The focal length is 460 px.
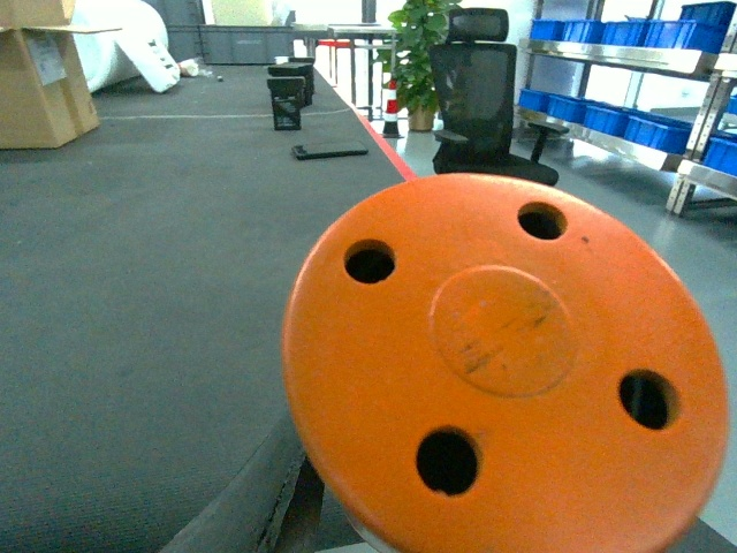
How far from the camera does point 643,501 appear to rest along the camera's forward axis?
0.061 m

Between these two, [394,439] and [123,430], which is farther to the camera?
[123,430]

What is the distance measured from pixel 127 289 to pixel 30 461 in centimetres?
24.3

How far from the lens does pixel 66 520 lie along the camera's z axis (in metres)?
0.309

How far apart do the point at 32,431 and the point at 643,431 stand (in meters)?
0.441

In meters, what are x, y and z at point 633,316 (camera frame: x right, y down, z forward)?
(0.041, 0.005, 0.074)

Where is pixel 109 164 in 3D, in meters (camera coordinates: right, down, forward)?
(-0.574, -0.263, 0.986)

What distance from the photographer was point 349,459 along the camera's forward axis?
0.215 ft

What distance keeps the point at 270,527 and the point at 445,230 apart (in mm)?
55

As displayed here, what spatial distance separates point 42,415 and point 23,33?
3.235 ft

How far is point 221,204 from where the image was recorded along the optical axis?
0.795m

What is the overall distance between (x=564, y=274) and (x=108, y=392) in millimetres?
429

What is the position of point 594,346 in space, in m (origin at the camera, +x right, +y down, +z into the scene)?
(0.034, 0.009, 0.072)

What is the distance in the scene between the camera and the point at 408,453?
66 millimetres

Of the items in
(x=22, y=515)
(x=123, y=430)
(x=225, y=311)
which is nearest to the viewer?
(x=22, y=515)

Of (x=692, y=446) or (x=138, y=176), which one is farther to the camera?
(x=138, y=176)

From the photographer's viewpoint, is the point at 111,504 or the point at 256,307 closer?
the point at 111,504

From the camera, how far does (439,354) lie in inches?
2.84

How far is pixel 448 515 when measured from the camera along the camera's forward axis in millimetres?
61

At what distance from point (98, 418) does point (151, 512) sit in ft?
0.344

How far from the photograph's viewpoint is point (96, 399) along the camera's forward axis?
394mm

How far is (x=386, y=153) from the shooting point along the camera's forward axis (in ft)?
3.537

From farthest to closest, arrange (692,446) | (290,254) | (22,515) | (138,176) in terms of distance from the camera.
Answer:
(138,176) → (290,254) → (22,515) → (692,446)
